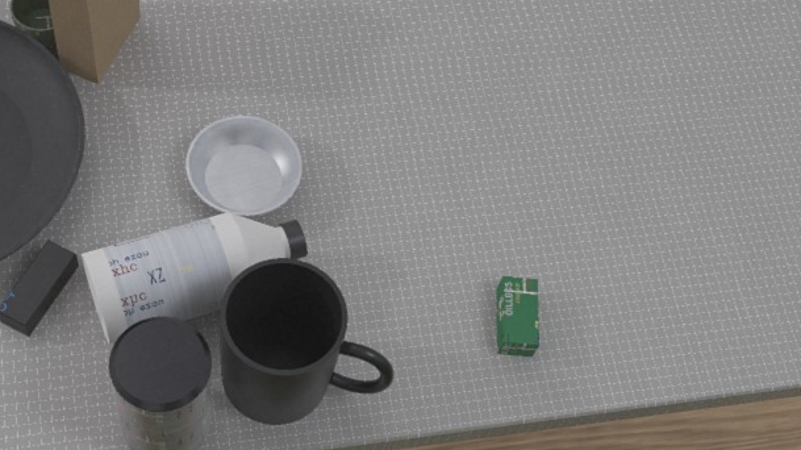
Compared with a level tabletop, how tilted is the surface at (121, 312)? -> 50 deg
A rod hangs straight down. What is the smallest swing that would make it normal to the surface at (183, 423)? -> 90 deg
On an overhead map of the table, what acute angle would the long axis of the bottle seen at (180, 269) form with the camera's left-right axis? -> 23 deg
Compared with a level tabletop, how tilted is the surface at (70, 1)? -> 90 deg
